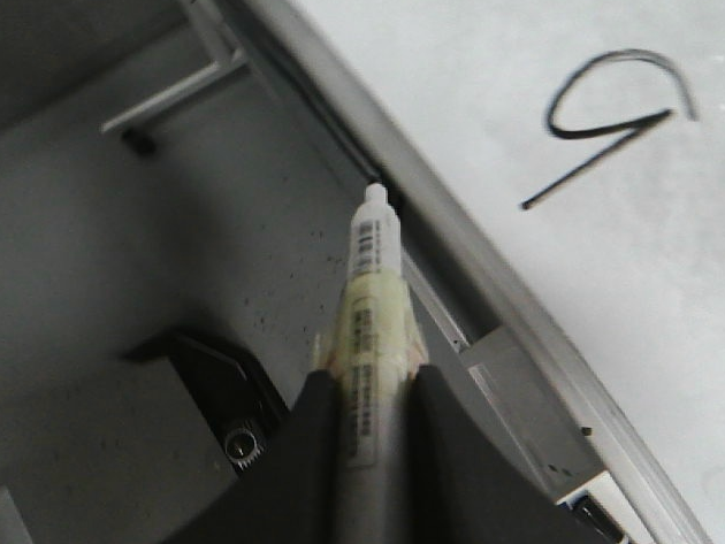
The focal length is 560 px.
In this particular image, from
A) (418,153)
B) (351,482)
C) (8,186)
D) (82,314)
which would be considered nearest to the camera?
(351,482)

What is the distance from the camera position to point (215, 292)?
110.1 centimetres

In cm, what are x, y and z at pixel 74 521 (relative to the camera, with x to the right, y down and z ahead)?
(-27.2, 23.5, 54.4)

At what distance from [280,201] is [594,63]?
96.9 centimetres

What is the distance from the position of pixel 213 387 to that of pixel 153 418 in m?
0.185

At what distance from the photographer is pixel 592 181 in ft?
0.699

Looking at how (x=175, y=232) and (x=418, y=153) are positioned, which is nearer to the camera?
(x=418, y=153)

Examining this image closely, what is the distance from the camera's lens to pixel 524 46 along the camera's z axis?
21.5 centimetres

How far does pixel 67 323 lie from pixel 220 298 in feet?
0.961

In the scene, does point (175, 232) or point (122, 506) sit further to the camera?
point (175, 232)

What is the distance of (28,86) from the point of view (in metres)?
1.158

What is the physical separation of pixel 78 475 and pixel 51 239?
0.704 metres

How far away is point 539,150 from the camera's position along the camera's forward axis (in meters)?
0.223

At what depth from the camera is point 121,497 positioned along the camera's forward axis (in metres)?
0.616

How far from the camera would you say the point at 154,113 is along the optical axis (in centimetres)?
119.2

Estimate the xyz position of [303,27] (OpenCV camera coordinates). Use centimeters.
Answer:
(-3.0, -12.4, 28.5)

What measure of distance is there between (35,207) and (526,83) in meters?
1.194

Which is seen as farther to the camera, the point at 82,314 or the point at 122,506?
the point at 82,314

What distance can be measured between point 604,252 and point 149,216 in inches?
42.20

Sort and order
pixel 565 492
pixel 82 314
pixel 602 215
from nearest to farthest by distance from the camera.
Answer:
pixel 602 215
pixel 565 492
pixel 82 314

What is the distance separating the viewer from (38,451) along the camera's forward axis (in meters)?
0.564

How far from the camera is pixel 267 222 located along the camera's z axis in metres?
1.128

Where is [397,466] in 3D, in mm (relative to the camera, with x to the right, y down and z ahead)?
(6, 32, 94)
